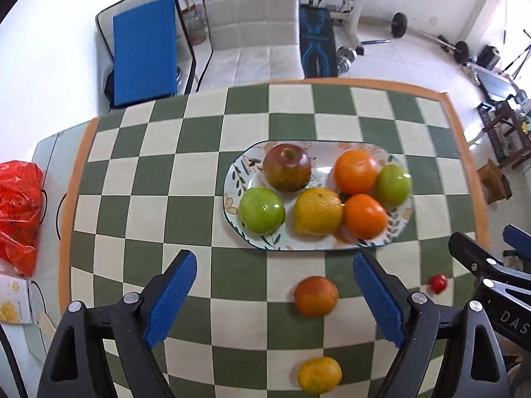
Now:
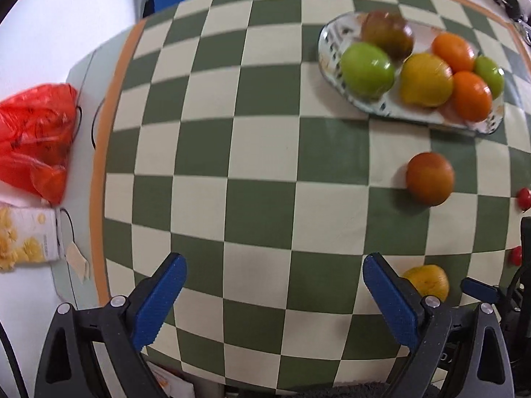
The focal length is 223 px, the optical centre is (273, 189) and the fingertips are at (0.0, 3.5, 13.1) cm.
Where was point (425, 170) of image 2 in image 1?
[305, 296]
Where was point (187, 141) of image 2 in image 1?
[131, 257]
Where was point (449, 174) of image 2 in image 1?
[331, 295]
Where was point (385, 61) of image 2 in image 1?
[276, 202]
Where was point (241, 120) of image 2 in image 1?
[168, 246]
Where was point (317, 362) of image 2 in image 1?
out of view
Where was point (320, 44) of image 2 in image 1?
[226, 183]
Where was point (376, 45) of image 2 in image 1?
[271, 185]
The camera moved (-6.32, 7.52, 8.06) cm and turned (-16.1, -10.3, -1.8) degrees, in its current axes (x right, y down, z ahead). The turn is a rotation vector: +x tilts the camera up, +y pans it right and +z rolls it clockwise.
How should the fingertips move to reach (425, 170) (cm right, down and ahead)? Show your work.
In image 1: (305, 296)
Lens distortion: too large to triangulate
Depth ≈ 17.4 cm
Right of the camera ≈ 14.2 cm
Down from the camera ≈ -1.9 cm
From the fingertips = (right, down, depth) − fingertips = (14.2, -1.9, 17.4) − (0.0, 3.5, 13.1) = (14.2, -5.4, 4.3) cm
Would closing now pinch that exact spot? no
